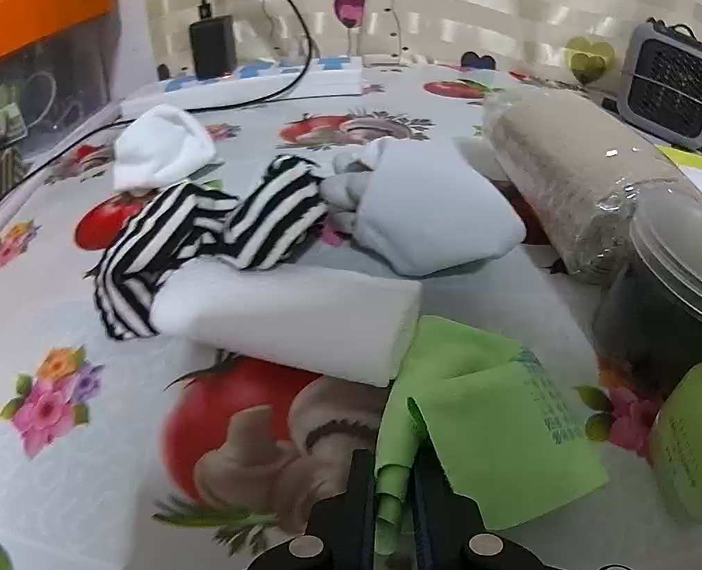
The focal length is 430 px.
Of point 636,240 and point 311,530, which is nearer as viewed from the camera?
point 311,530

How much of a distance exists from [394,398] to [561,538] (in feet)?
0.226

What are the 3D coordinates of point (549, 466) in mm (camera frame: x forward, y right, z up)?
(94, 51, -45)

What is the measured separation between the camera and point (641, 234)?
4.90 inches

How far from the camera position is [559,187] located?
17.6cm

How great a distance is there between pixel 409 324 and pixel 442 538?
77 millimetres

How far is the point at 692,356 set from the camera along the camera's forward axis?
11.3 centimetres

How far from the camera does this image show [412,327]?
0.466ft

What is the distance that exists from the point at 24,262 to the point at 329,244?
0.676ft

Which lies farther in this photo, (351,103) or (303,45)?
(303,45)

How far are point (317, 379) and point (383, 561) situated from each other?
0.068 metres

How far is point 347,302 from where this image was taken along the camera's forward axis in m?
0.146

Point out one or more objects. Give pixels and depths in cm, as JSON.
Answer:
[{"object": "tablecloth", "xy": [42, 490], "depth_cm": 11.6}, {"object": "white foam block", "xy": [304, 324], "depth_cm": 14.3}, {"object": "green cloth", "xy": [499, 437], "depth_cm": 9.9}]

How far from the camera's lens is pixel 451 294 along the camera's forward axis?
0.180 metres

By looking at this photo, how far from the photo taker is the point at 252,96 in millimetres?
385

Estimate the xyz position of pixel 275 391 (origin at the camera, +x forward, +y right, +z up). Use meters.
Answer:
(0.147, -0.027, -0.037)

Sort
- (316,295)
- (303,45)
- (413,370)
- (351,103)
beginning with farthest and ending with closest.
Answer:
1. (303,45)
2. (351,103)
3. (316,295)
4. (413,370)

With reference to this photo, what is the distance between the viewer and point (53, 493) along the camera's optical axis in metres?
0.115
